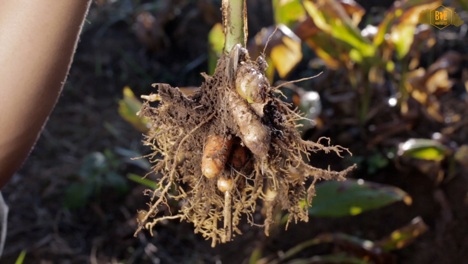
* **depth of the green leaf at x=353, y=197:** 0.737 metres
